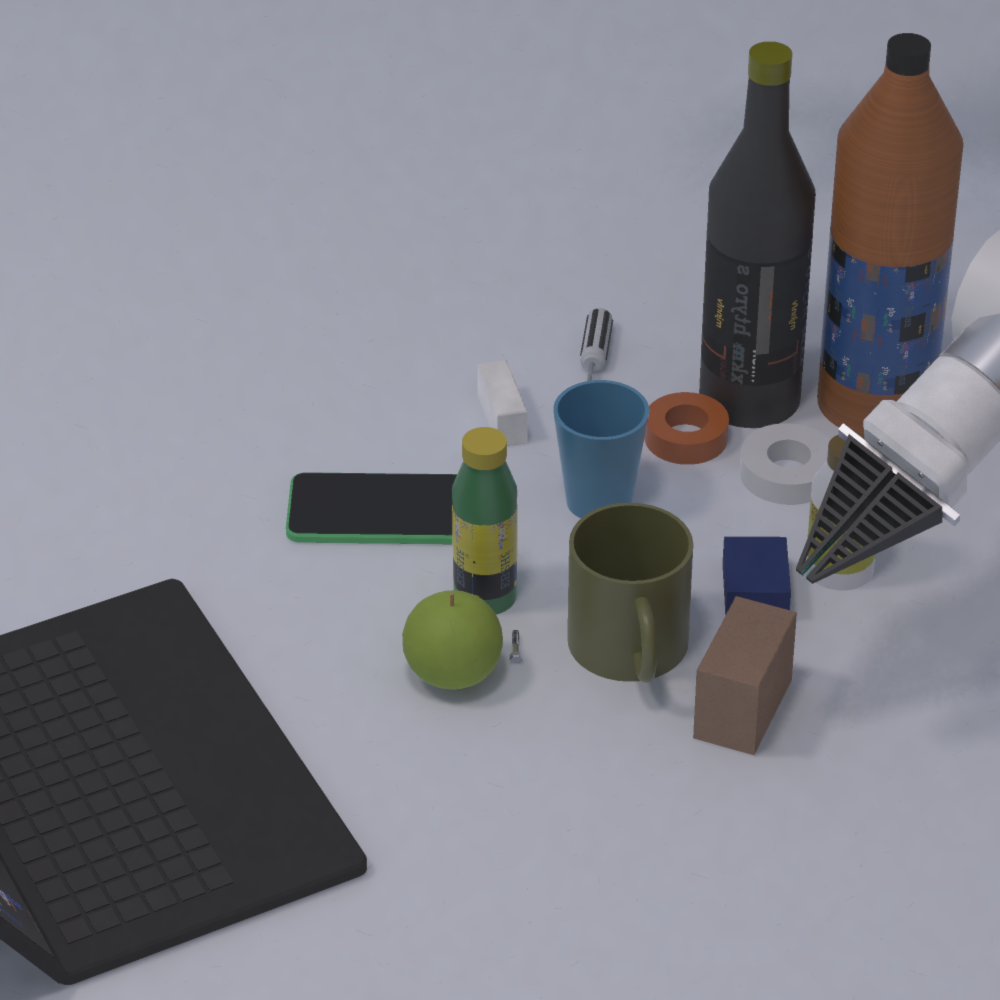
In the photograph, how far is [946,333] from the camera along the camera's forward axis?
8.174ft

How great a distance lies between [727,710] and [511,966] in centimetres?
24.0

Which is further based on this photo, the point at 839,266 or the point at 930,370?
the point at 839,266

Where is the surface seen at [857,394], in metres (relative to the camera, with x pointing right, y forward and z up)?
(0.261, 2.374, 0.077)

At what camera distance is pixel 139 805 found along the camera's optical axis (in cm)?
208.8

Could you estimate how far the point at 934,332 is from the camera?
2.35 meters

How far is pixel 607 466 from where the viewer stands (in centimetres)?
228.0

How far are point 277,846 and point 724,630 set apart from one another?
1.076 feet

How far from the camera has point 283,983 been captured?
6.527 ft

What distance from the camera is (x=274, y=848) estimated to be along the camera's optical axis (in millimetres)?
2060

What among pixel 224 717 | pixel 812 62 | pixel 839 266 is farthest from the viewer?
pixel 812 62

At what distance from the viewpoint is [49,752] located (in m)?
2.12

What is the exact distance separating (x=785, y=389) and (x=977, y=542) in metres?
0.19

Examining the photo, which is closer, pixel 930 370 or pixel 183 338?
pixel 930 370

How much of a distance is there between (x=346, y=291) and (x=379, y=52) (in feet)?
1.14

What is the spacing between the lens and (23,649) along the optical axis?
7.221 feet

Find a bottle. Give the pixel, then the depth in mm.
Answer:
(758, 257), 2303 mm

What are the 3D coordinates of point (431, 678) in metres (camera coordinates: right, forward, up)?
(-0.046, 2.163, -0.119)
